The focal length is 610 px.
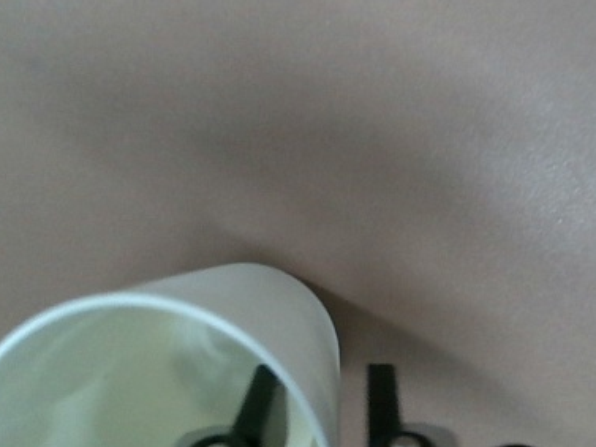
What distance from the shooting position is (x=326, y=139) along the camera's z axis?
0.607 ft

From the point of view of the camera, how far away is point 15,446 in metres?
0.141

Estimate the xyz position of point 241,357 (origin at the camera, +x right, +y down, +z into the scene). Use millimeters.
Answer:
(-17, 41, 195)

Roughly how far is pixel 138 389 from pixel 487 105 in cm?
12.9

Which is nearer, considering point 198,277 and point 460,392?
point 198,277

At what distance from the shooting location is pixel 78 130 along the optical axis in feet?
0.656

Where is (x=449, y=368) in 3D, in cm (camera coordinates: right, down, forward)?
(4.7, 4.4, 18.7)

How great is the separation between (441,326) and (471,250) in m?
0.025

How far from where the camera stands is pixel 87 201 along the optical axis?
20.2 centimetres

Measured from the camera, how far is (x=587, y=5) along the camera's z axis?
16.5 cm

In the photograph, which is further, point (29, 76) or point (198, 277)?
point (29, 76)

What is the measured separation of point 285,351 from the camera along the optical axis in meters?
0.127

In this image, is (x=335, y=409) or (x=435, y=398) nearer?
(x=335, y=409)

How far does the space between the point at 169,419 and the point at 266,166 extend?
7.9cm

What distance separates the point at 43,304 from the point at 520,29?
17.3cm

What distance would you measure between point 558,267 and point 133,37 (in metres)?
0.148

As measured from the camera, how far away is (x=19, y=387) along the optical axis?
13.9 centimetres

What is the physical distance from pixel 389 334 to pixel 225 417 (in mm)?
58

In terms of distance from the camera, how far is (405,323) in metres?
0.188

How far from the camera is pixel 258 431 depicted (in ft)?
0.435

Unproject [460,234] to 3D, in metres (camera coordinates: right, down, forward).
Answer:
(0.049, 0.003, 0.181)
